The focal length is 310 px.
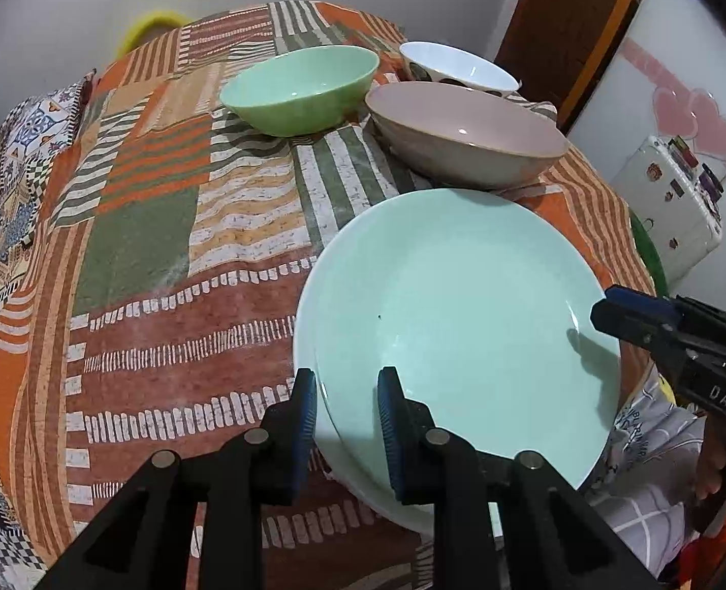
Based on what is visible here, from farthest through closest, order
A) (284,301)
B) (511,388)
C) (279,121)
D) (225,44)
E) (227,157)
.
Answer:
(225,44), (227,157), (279,121), (284,301), (511,388)

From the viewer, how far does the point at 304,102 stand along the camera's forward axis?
0.630 ft

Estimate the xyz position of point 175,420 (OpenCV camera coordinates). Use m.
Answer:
(-0.102, 0.068, 0.138)

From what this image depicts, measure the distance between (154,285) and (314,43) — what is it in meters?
0.450

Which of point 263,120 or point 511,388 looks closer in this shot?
point 511,388

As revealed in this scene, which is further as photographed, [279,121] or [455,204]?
[279,121]

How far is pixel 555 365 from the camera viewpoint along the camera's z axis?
0.489 ft

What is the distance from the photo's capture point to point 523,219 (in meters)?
0.180

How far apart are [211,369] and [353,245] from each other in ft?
0.333

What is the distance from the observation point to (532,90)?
60.36 inches

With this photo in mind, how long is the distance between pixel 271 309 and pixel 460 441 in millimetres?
127

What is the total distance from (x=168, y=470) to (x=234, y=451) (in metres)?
0.019

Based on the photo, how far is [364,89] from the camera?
21.0 centimetres

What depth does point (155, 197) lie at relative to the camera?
0.208m

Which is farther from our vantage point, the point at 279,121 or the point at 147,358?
the point at 279,121

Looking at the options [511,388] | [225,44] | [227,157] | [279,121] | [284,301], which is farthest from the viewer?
[225,44]

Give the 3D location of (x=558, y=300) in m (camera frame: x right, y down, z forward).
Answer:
(0.121, 0.003, 0.166)

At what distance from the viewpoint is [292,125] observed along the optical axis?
0.217 metres

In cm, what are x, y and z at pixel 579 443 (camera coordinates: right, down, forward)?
(11.6, 7.8, 12.3)

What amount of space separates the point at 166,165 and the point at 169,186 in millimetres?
33

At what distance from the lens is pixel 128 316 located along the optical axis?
0.158 m

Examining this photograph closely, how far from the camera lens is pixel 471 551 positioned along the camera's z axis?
0.041m

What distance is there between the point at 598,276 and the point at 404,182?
0.172 metres
